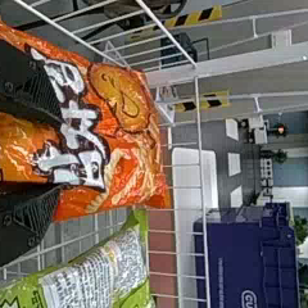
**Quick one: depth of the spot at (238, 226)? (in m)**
0.906 meters

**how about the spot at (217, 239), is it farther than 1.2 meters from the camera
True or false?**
False

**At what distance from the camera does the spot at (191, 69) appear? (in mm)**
341 millimeters

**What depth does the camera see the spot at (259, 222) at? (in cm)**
87.6 centimeters

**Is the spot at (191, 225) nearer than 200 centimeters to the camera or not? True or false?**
True

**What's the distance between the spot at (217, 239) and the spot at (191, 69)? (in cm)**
73.9 centimeters

